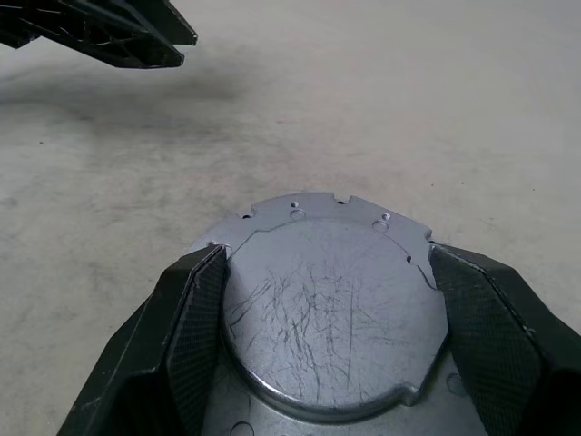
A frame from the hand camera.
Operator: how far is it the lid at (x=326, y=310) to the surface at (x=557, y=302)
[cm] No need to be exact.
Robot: 9
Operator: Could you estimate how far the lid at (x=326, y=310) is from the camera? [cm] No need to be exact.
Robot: 9
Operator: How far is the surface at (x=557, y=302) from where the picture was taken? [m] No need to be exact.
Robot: 0.12
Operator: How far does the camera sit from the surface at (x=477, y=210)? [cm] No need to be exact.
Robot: 16
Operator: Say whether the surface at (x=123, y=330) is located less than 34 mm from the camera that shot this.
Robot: Nope
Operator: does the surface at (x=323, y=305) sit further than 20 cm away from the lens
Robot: Nope
